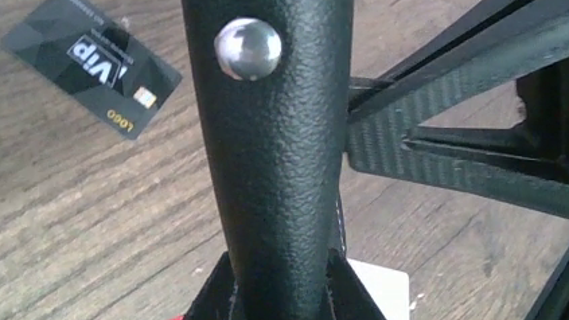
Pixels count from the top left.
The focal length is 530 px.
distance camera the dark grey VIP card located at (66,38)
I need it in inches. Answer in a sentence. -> The dark grey VIP card located at (66,38) has a depth from the camera of 11.3 in.
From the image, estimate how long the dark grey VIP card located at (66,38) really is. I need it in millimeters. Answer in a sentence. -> End to end, the dark grey VIP card located at (66,38) spans about 85 mm.
